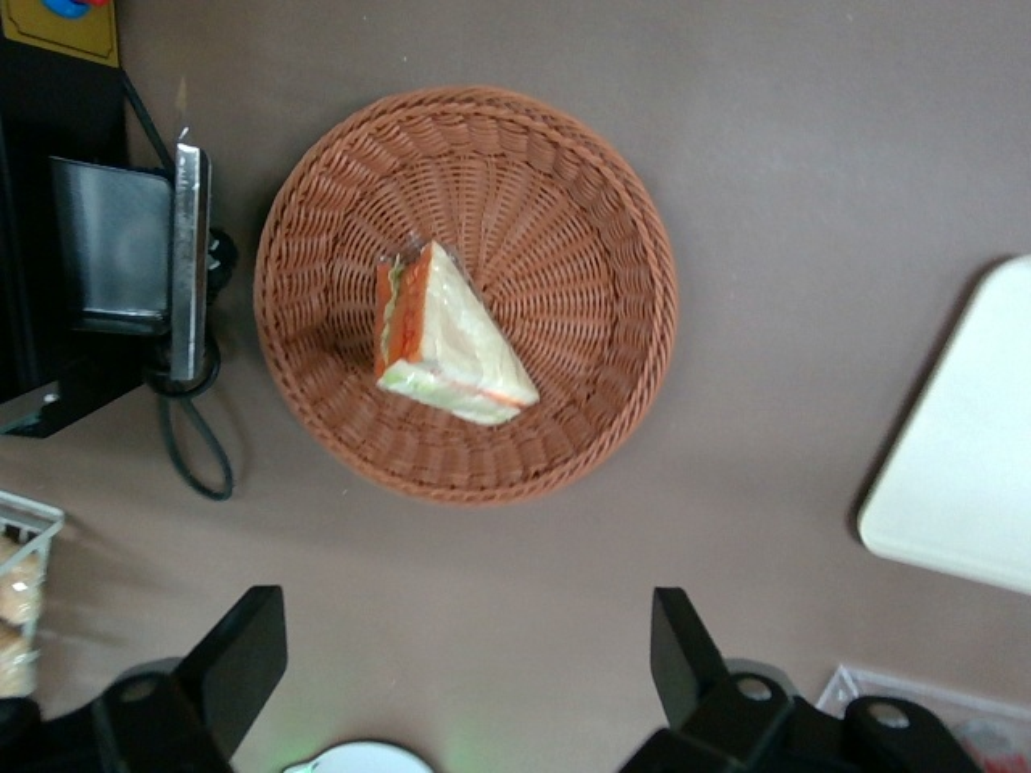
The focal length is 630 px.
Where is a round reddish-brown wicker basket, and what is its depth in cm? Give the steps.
Location: (596, 260)
Opposite edges: (294, 172), (640, 419)
Size in pixels = √((640 − 294)² + (419 − 172)²) = 425 px
True size ≈ 28.6 cm
Distance = focal length × true size / size in pixels = 630 × 28.6 / 425 = 42.4 cm
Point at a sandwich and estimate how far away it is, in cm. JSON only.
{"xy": [443, 342], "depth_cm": 38.2}
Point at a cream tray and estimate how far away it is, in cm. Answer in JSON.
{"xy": [967, 467], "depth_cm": 52.1}
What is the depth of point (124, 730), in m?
0.09
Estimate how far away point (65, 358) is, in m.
0.40
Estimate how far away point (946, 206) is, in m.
0.45
